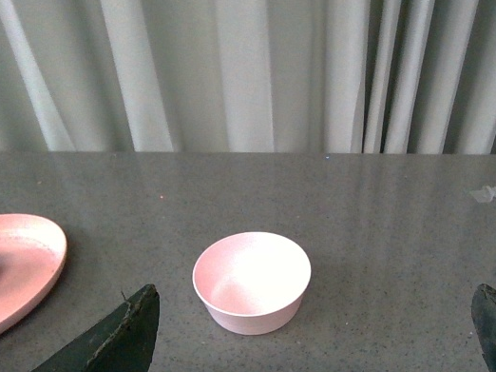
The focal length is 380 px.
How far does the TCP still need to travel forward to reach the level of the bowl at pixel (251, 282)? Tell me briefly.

About 25.9 cm along the axis.

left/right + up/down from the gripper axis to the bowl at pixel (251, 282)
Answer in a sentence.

Shift 4.7 cm to the left and 21.9 cm down.

